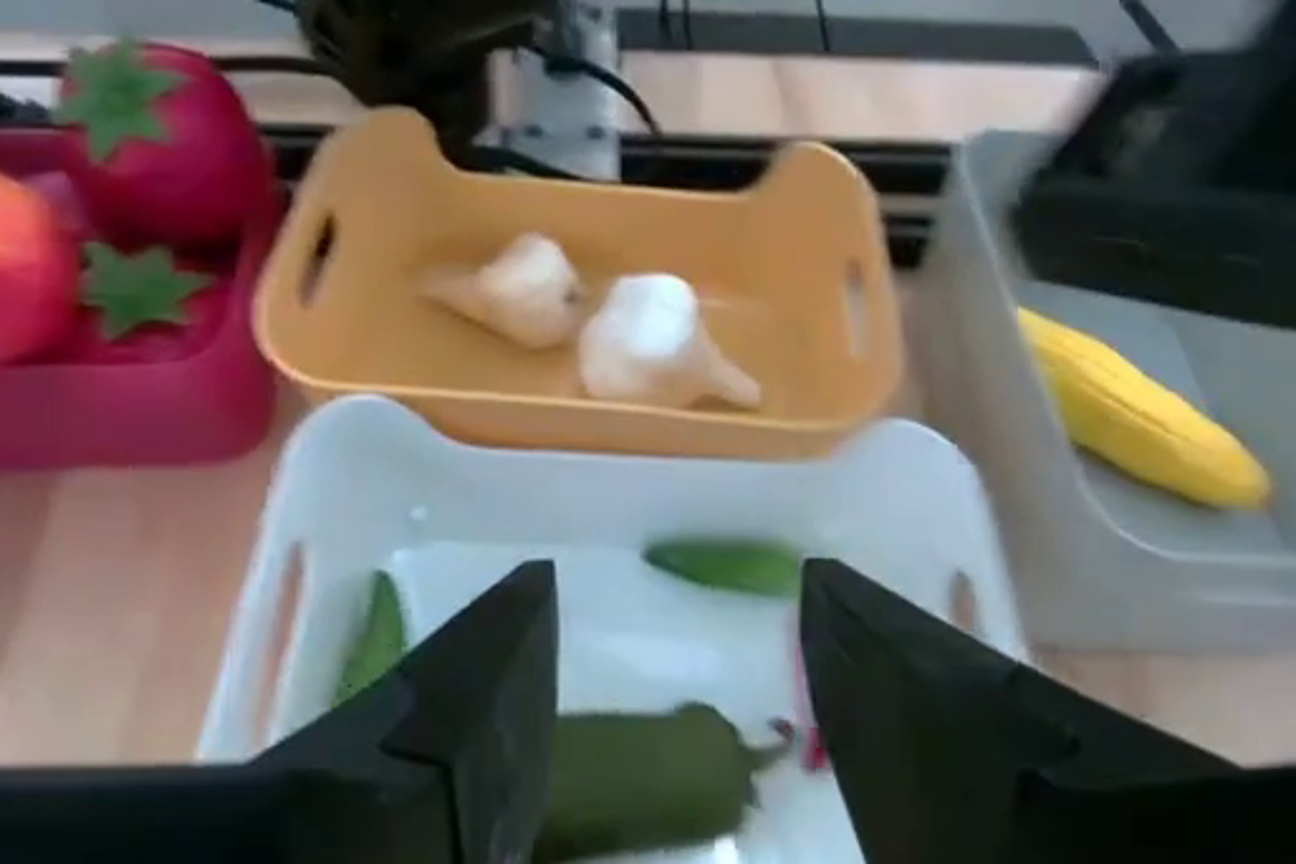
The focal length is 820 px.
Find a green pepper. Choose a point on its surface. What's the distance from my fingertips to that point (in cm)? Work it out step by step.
Where the fingertips would meet: pixel (684, 601), depth ≈ 10.9 cm
Green pepper: pixel (645, 774), depth ≈ 22.8 cm
Ahead = object depth − fingertip depth = 22.8 − 10.9 = 11.9 cm
Right of the fingertips ≈ 0.1 cm
Down from the fingertips ≈ 6.9 cm
Total distance = √(ahead² + right² + down²) = √(11.9² + 0.1² + 6.9²) = 13.8 cm
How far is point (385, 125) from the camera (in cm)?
32.1
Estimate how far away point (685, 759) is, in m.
0.230
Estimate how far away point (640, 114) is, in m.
0.443
